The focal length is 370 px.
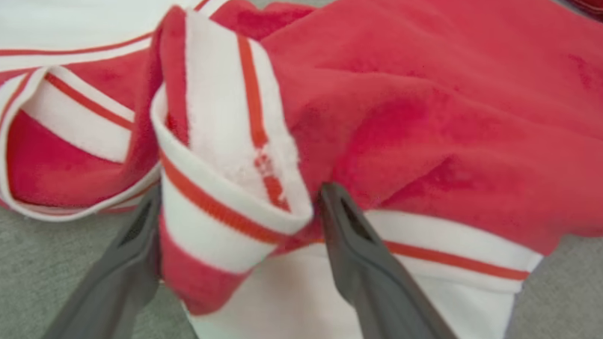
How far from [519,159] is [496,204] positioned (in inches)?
0.93

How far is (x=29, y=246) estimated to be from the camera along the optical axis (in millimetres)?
113

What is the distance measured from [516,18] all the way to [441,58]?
0.355 ft

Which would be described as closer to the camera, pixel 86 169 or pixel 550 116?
pixel 86 169

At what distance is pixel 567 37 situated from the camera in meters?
0.251

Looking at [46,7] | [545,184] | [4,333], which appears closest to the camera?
[4,333]

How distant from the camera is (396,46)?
6.39 inches

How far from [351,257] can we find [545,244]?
4.20 inches

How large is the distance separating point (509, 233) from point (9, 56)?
0.211m

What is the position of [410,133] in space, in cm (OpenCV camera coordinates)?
(3.8, -1.3, 14.1)

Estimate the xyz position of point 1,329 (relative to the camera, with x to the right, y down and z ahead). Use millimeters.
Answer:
(-89, 49, 98)

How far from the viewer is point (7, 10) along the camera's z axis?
0.168 meters

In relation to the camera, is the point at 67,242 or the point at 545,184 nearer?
the point at 67,242

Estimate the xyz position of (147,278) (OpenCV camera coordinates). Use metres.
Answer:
(-0.034, 0.024, 0.078)

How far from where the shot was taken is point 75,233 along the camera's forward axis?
11.9cm

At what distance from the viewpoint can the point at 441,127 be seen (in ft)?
0.487

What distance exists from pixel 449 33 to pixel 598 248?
11.9 cm

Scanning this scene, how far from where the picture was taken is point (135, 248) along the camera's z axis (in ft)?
0.248

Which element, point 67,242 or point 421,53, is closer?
point 67,242

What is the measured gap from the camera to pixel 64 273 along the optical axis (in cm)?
11.2

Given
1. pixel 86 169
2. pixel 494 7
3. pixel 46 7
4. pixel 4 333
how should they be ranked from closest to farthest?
1. pixel 4 333
2. pixel 86 169
3. pixel 46 7
4. pixel 494 7

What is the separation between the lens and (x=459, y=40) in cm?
20.5

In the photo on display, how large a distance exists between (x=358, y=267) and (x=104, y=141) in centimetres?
9.8
